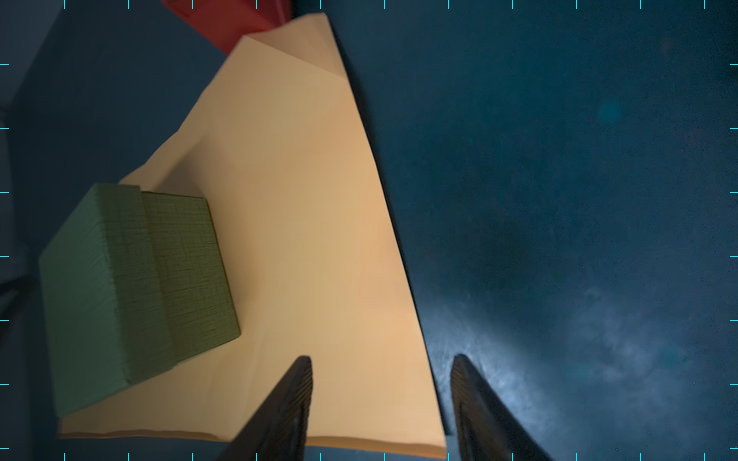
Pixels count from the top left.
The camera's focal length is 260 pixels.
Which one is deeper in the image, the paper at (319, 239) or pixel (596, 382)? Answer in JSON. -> {"value": "paper at (319, 239)"}
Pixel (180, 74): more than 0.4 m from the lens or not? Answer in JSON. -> {"value": false}
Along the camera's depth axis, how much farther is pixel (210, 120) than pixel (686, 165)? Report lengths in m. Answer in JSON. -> {"value_m": 0.125}
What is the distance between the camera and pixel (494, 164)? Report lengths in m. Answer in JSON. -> {"value_m": 0.137}
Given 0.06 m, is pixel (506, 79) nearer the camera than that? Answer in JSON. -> {"value": false}
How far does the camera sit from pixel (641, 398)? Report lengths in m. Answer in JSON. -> {"value_m": 0.110}
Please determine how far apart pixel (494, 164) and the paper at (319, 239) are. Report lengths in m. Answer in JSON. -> {"value_m": 0.117}
